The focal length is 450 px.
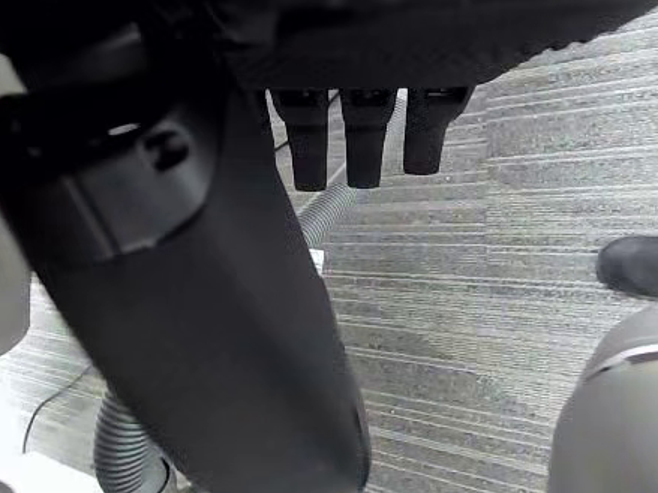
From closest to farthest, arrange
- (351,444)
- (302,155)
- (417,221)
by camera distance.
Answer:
(351,444)
(302,155)
(417,221)

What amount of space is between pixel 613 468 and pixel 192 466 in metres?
0.10

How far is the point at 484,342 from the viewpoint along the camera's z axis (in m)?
0.61

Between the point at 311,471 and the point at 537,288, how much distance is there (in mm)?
560

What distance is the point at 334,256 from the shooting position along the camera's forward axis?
71.7 cm

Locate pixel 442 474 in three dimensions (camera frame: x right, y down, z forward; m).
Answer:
(0.157, 0.312, 0.644)

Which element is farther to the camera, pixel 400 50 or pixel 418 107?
pixel 418 107

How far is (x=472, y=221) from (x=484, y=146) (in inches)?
4.01

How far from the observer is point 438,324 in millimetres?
638

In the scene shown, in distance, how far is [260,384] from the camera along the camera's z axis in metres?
0.06

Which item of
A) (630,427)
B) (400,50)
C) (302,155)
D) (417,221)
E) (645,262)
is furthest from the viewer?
(417,221)

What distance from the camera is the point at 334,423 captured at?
0.08 m

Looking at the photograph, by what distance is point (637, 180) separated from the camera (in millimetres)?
510

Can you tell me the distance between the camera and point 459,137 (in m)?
0.61

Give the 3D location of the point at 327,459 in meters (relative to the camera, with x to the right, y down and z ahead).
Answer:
(0.000, 0.036, 0.080)

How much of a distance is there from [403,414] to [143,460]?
411 millimetres

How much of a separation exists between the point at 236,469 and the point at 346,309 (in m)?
0.64

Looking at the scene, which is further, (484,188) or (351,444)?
(484,188)

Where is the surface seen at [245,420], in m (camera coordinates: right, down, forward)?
(-0.012, 0.024, 0.066)

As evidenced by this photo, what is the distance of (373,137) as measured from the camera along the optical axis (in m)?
0.14

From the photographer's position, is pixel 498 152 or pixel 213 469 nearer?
pixel 213 469

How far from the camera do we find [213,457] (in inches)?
2.75

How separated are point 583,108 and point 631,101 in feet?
0.16
